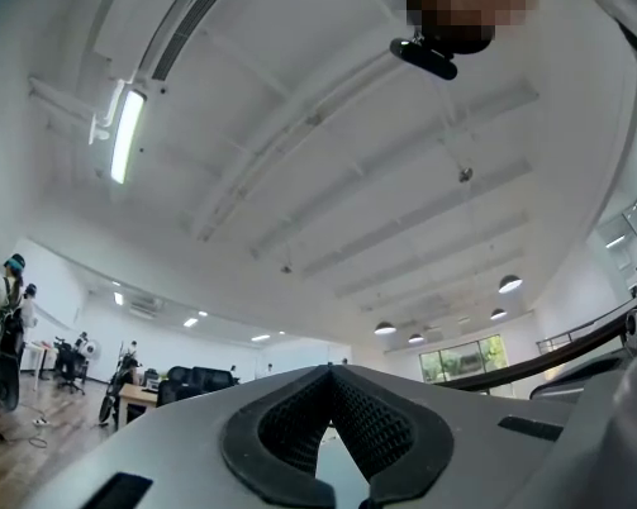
The camera depth at the spot at x=261, y=228 is 3.59 m.
From the viewpoint of this photo, the spot at x=294, y=181 is 2.82 m away.
Looking through the camera, the spot at x=319, y=134 is about 2.25 m away.
